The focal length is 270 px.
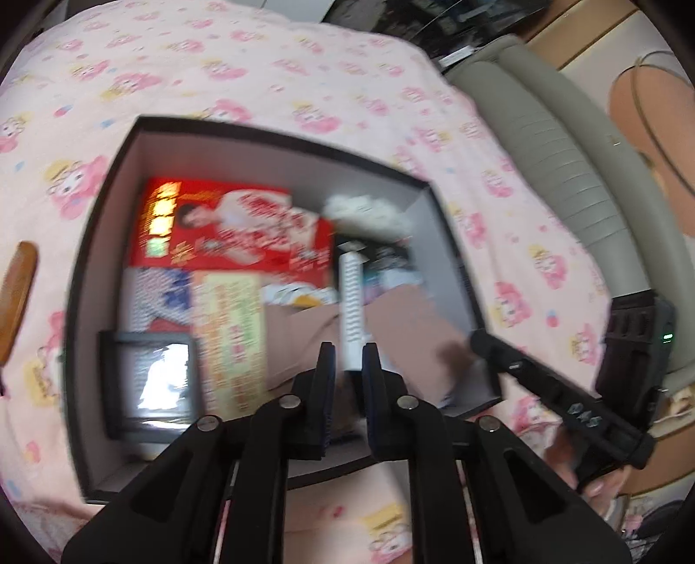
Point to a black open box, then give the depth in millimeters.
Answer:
[277,138], 185 millimeters

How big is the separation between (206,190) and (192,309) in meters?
0.106

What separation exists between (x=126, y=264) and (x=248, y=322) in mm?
105

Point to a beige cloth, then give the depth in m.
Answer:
(391, 330), 0.211 m

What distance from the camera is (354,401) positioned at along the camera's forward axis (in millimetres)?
168

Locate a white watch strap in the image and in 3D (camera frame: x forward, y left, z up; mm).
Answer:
(353, 304), at (215, -6, -17)

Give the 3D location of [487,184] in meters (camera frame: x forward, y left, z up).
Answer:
(0.481, -0.300, 0.210)

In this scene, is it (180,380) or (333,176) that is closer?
(180,380)

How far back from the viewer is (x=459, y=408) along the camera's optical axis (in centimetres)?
19.0

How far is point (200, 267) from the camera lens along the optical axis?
0.580 feet

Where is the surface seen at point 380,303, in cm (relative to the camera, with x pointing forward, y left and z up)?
(22.3, -3.0, -1.6)

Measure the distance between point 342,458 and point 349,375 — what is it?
2.49 inches

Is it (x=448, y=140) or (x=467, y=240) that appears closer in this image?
(x=467, y=240)

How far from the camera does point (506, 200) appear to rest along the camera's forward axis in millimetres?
469

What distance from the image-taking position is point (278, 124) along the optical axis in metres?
0.326

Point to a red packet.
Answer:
[230, 226]

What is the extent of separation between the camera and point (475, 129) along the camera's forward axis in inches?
22.75

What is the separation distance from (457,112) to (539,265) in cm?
49.6

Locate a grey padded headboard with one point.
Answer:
[565,143]

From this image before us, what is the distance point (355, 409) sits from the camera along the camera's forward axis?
0.543ft

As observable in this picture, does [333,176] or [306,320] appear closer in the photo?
[306,320]

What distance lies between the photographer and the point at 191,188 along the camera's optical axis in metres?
0.191
